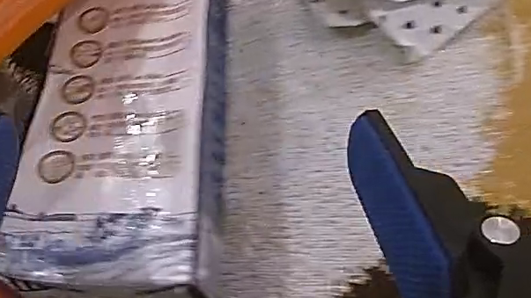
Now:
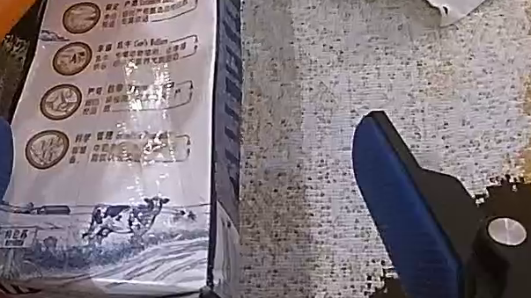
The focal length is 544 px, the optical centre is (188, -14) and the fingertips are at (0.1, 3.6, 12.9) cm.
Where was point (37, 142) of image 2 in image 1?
[47, 161]
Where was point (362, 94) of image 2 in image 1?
[334, 123]
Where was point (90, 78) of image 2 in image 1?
[93, 106]
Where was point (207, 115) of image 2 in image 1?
[195, 140]
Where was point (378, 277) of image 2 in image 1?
[346, 283]
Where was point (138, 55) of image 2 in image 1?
[136, 87]
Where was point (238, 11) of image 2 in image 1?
[225, 49]
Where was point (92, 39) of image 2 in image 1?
[96, 72]
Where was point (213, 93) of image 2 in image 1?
[201, 121]
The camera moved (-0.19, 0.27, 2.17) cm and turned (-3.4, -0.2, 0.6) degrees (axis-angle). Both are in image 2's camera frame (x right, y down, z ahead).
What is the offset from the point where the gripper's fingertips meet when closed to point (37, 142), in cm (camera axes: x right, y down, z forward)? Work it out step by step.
Same point in image 1: (47, 161)
Lens distortion: too large to triangulate
Depth by eye ≈ 12.3 cm
Right of the camera ≈ -3.6 cm
Down from the camera ≈ 3.8 cm
From the fingertips = (right, down, depth) - fingertips = (-3.6, 3.8, 12.3) - (0.1, 3.6, 12.9) = (-3.7, 0.2, -0.6) cm
Between the fingers? maybe
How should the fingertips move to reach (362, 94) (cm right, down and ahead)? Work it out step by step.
Same point in image 1: (334, 123)
Lens distortion: small
Corrected for the turn = (334, 123) rotated by (3.4, 0.2, -0.6) degrees = (335, 88)
Shift in x = 335 - 362 = -27 px
Pixels from centre = 335 - 188 = 147 px
Depth = (focal length * move right - pixels from centre * move ahead) / shift = (544 * (-0.19) - 147 * 2.17) / (-27) = (-103.36 - 318.99) / (-27) = -422.35 / (-27) = 15.6 cm
Right of the camera ≈ 5.3 cm
Down from the camera ≈ 3.3 cm
From the fingertips = (right, down, depth) - fingertips = (5.3, 3.3, 15.6) - (0.1, 3.6, 12.9) = (5.2, -0.3, 2.7) cm
Between the fingers? no
